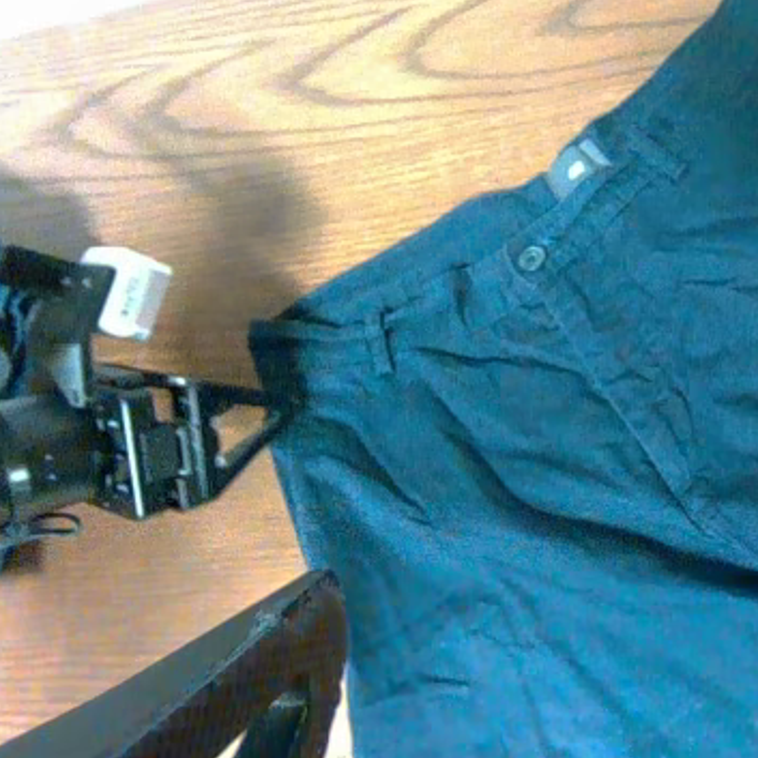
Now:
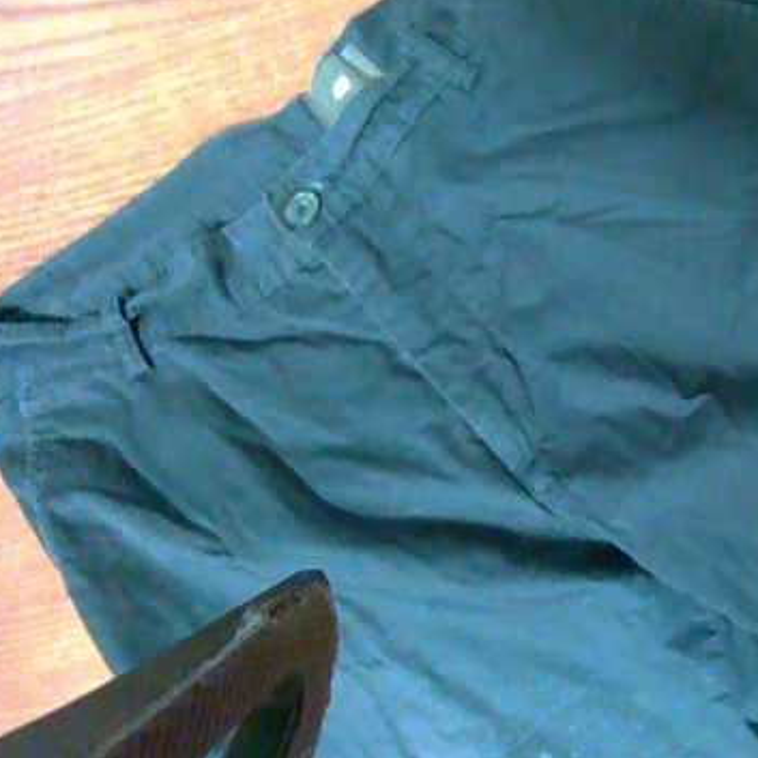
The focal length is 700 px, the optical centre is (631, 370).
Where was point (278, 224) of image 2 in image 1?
[511, 268]
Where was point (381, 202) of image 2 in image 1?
[594, 260]
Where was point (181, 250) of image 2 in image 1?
[433, 281]
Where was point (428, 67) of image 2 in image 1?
[646, 161]
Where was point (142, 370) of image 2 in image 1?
[387, 370]
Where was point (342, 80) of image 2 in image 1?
[577, 165]
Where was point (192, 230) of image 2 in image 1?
[444, 267]
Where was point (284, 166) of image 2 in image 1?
[522, 225]
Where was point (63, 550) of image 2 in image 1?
[308, 502]
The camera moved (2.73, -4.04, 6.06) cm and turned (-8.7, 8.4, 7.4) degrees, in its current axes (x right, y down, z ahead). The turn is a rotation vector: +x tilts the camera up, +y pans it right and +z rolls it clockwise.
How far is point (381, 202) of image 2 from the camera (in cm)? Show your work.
Same point in image 1: (594, 260)
Lens distortion: small
Corrected for the turn = (594, 260) rotated by (8.7, -8.4, -7.4) degrees = (464, 157)
Disparity in x = 464 - 381 = 83 px
Pixels from centre = 464 - 631 = -167 px
Depth = (focal length * move right - pixels from centre * move ahead) / disparity = (700 * 2.73 - (-167) * 6.06) / 83 = (1911 - (-1012.02)) / 83 = 2923.02 / 83 = 35.2 cm
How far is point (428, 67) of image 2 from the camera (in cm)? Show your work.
Same point in image 1: (646, 161)
Lens distortion: small
Corrected for the turn = (646, 161) rotated by (8.7, -8.4, -7.4) degrees = (504, 43)
Disparity in x = 504 - 428 = 76 px
Pixels from centre = 504 - 631 = -127 px
Depth = (focal length * move right - pixels from centre * move ahead) / disparity = (700 * 2.73 - (-127) * 6.06) / 76 = (1911 - (-769.62)) / 76 = 2680.62 / 76 = 35.3 cm
